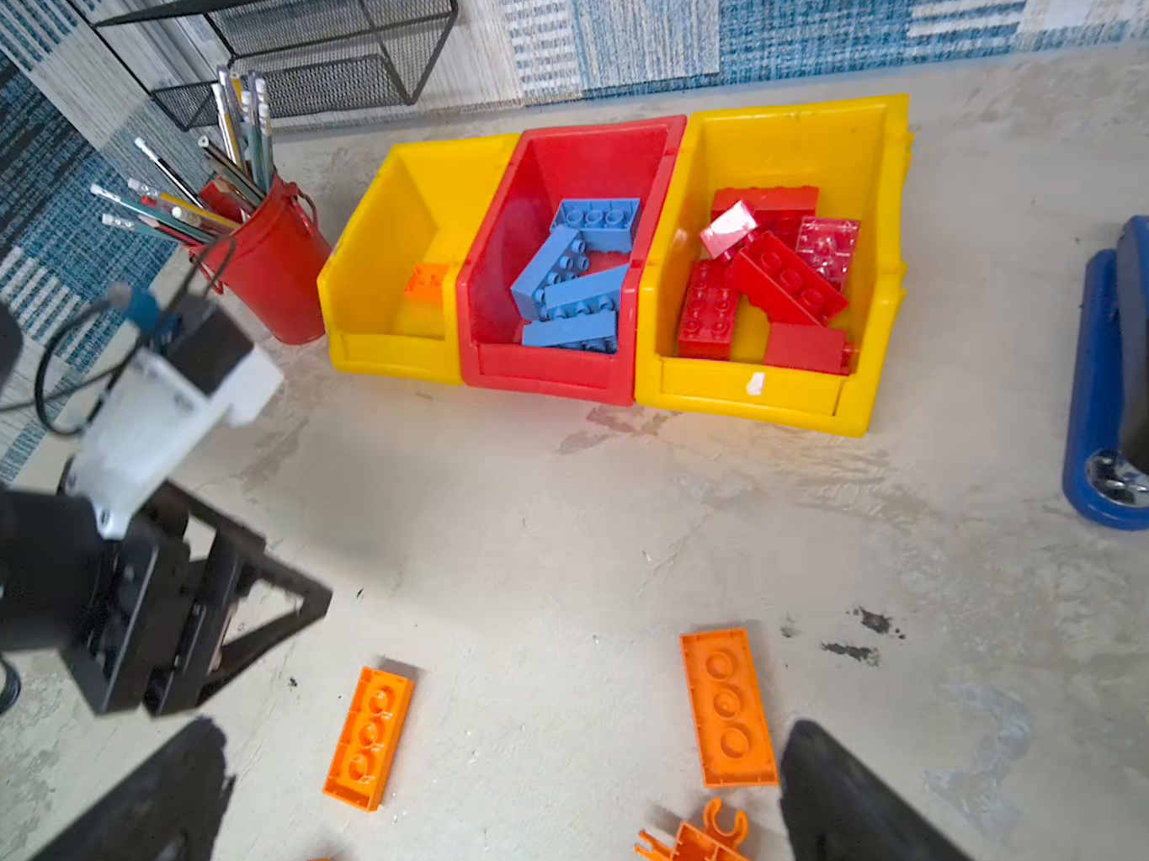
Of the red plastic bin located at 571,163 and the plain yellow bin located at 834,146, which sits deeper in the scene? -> The red plastic bin.
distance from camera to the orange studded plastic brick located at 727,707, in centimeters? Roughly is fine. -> 27 cm.
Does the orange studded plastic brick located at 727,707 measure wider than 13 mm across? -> Yes.
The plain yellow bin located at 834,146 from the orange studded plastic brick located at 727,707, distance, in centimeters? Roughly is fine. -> 31 cm.
